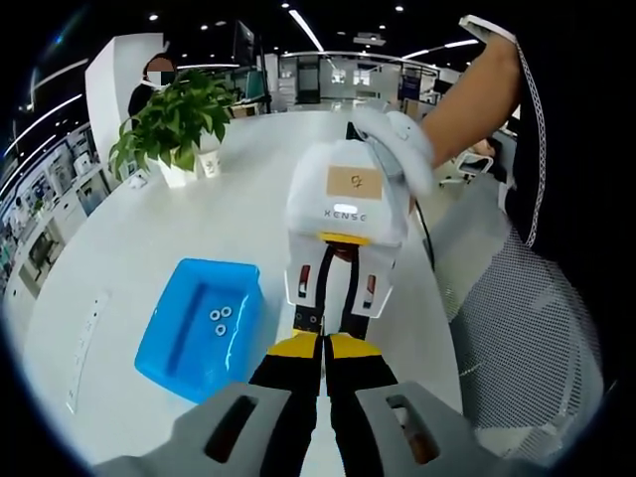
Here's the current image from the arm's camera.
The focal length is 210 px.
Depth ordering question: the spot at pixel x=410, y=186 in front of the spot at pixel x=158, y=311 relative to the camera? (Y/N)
Y.

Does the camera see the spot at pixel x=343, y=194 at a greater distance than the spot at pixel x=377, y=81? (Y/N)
N.

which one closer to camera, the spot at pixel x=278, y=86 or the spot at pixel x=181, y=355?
The spot at pixel x=181, y=355.

